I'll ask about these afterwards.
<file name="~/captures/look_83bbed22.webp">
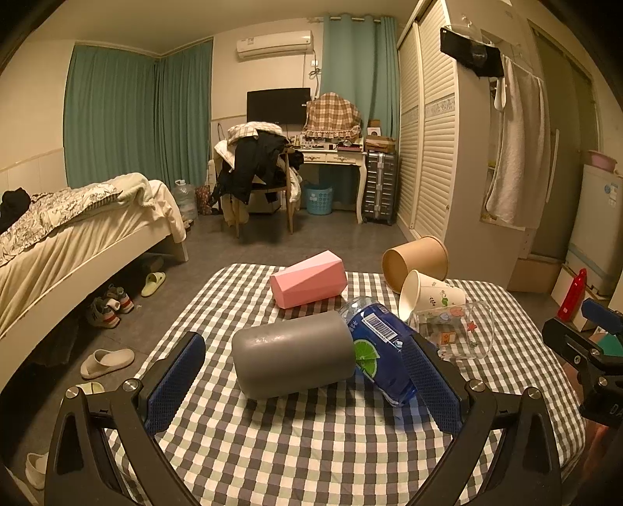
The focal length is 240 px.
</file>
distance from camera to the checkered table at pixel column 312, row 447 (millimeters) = 159
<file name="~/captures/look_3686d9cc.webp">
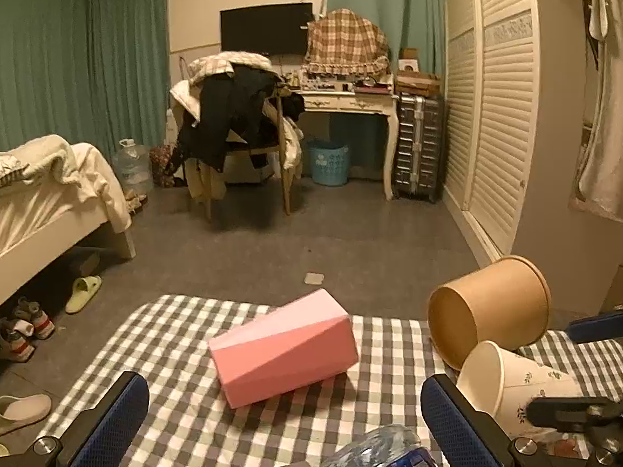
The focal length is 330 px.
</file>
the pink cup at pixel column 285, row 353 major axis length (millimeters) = 96
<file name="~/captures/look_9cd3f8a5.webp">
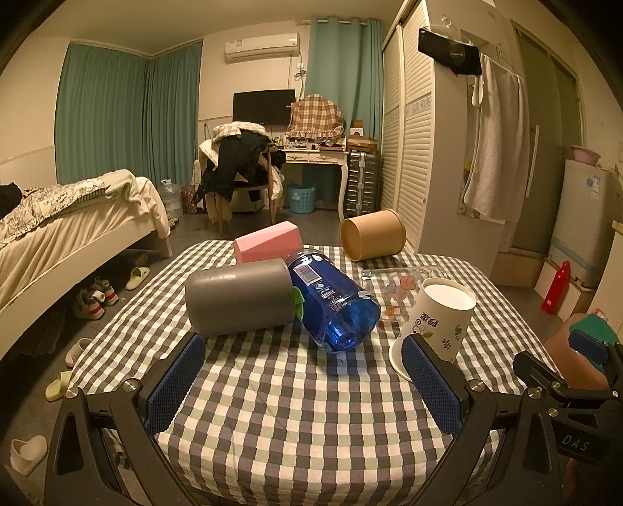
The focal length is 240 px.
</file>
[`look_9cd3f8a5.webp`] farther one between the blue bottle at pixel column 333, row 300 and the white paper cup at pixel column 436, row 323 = blue bottle
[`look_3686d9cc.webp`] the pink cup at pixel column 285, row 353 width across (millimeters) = 58
